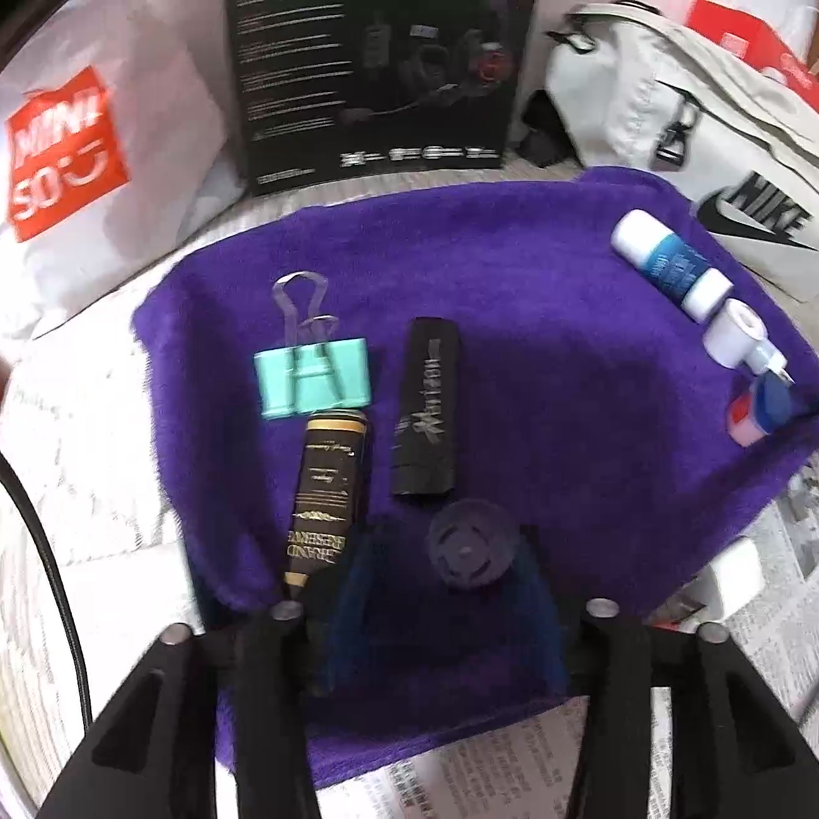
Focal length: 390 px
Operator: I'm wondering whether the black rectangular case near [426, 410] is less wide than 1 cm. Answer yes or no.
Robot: no
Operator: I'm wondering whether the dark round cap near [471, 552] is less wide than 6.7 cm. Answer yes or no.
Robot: yes
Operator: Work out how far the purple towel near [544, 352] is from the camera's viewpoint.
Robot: 17.0 cm
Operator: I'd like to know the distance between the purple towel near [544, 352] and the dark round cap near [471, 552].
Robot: 10.0 cm
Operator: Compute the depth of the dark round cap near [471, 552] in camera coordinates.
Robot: 11.5 cm
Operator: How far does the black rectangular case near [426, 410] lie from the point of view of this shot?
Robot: 13.9 cm
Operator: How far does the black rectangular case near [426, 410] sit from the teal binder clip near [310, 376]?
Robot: 4.6 cm
